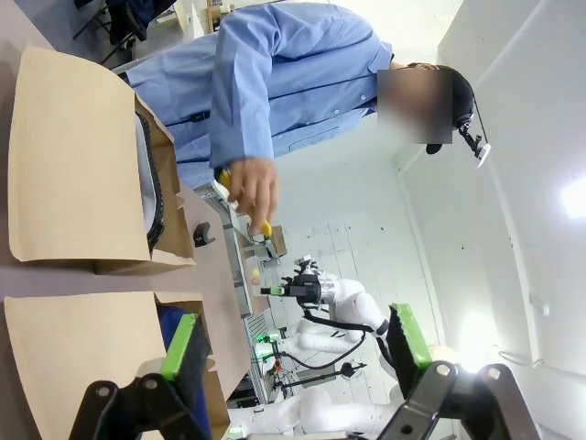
At what distance from the camera does point <38, 388> appear, in meters? Leave out the unit. 0.17
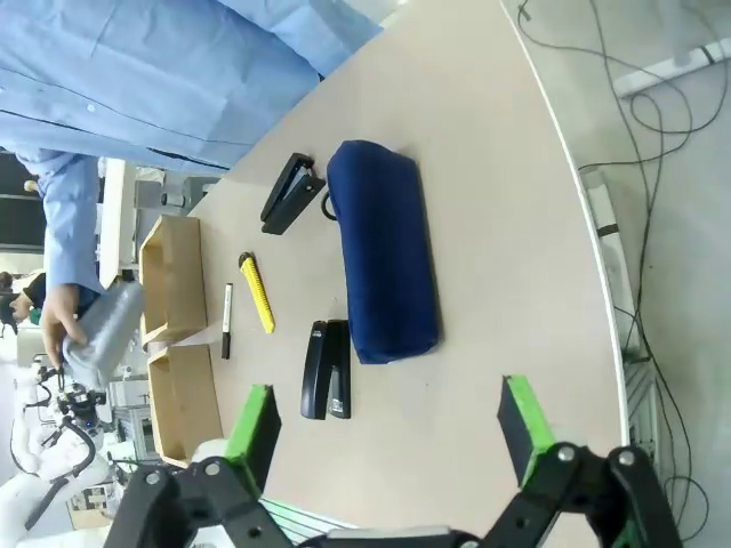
At what distance from the camera does point <680, 184> appear, in meters? Leave out the unit. 0.74
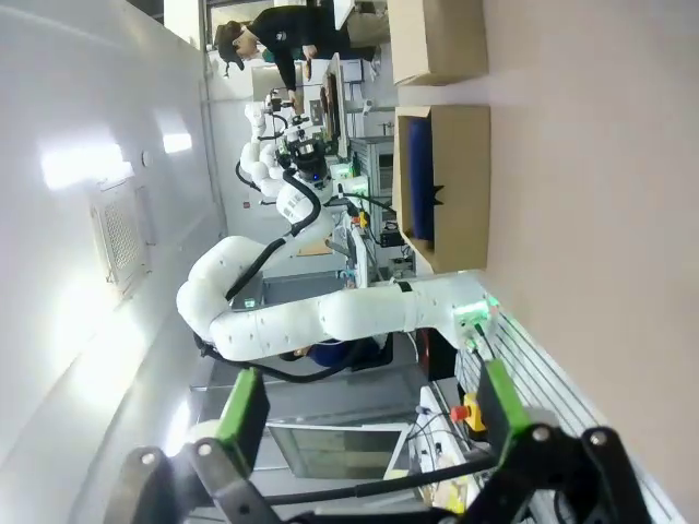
At what distance from the camera does point <48, 368> appear, in meters? Leave out the unit. 1.59
